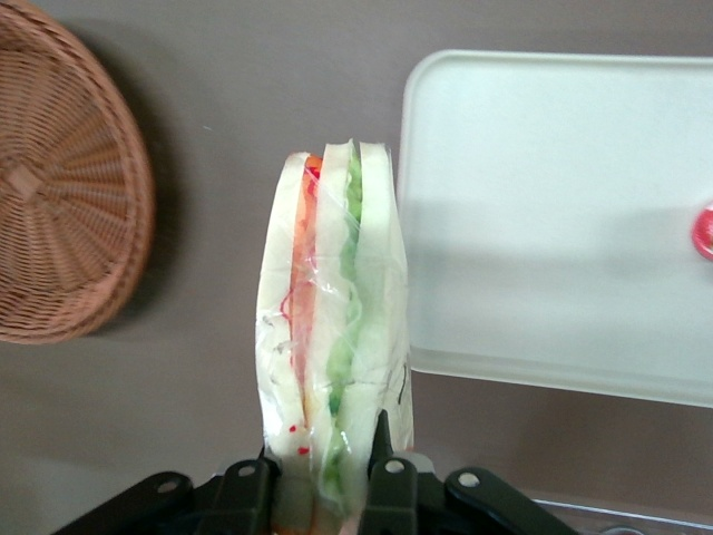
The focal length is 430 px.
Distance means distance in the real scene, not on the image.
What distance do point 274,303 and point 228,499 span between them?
6.4 centimetres

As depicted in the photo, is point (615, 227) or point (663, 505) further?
point (663, 505)

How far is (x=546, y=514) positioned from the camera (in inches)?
3.68

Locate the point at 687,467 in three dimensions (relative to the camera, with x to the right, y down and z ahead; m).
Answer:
(0.293, 0.173, 0.384)

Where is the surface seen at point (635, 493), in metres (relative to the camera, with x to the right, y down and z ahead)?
(0.256, 0.204, 0.399)

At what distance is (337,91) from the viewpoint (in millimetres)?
349

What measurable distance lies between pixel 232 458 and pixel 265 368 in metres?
0.380

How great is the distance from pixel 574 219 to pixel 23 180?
0.484 m

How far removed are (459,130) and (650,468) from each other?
34.7 cm

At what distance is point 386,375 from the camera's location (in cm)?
13.9

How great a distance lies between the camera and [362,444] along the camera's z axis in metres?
0.125

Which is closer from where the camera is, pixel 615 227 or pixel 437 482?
pixel 437 482

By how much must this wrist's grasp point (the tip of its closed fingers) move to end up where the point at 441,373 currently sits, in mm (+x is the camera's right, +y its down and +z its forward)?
(86, 37, 224)

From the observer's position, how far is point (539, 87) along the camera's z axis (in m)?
0.322

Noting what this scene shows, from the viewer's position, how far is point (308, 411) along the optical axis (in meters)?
0.129

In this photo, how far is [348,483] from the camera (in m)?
0.121

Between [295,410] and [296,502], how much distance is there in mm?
25

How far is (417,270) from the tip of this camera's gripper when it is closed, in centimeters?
22.5

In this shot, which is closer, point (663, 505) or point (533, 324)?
point (533, 324)

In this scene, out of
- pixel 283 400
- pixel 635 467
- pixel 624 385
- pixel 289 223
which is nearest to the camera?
pixel 283 400

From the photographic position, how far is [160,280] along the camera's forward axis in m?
0.417

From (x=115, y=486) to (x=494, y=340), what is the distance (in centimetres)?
46.0

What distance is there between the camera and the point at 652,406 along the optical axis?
1.228 ft

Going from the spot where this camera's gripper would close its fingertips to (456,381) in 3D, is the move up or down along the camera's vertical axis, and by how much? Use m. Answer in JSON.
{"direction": "down", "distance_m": 0.047}

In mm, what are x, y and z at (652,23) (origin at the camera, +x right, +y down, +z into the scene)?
(206, -176, 304)

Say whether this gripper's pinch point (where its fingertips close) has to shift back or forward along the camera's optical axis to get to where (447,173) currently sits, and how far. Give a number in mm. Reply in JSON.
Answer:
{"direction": "forward", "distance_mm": 185}

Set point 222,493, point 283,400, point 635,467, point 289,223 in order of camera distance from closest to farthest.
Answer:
point 222,493
point 283,400
point 289,223
point 635,467
